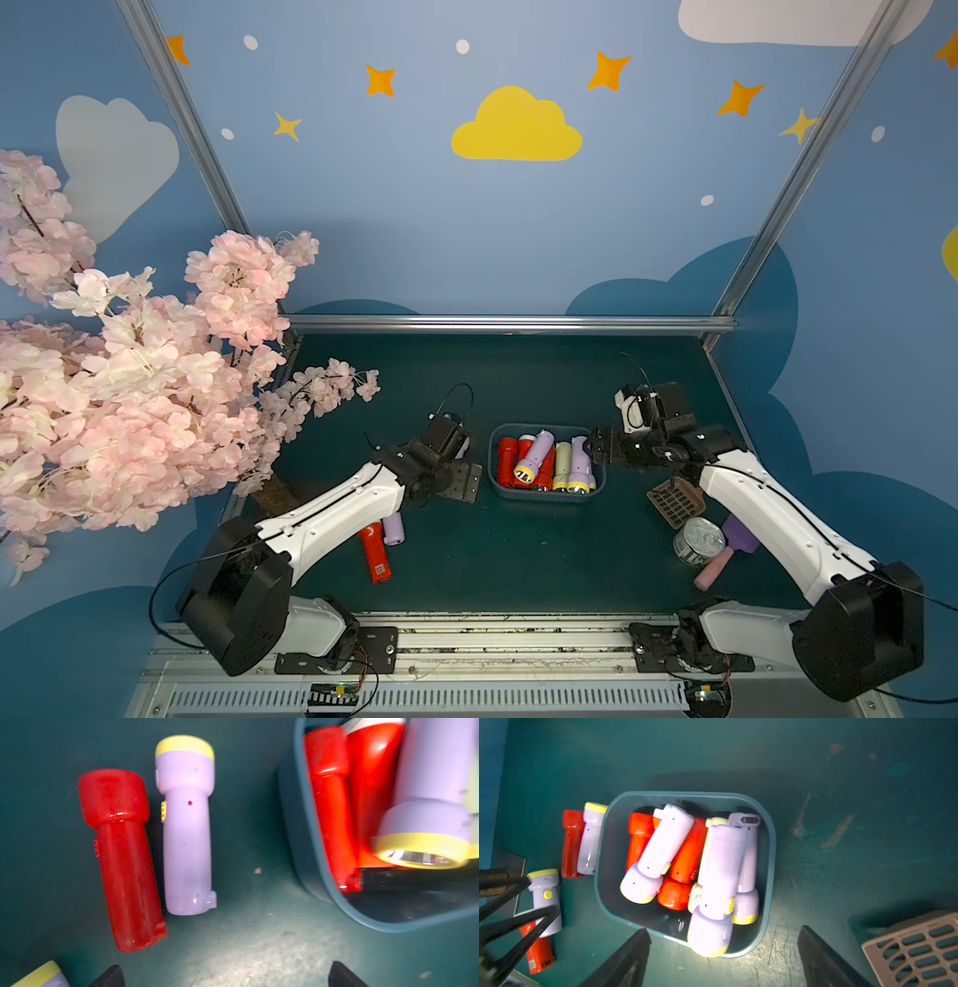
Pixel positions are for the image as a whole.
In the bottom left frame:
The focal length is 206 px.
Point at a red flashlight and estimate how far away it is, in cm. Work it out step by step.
Position in the image: (122, 858)
Edges: (107, 769), (143, 948)
Size in the image = √((143 − 107)² + (948 − 769)²) = 183 px
True size ≈ 12.1 cm
Depth = focal length × true size / size in the image = 206 × 12.1 / 183 = 13.6 cm
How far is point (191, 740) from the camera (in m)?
0.148
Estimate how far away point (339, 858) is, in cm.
16.1
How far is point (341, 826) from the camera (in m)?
0.163
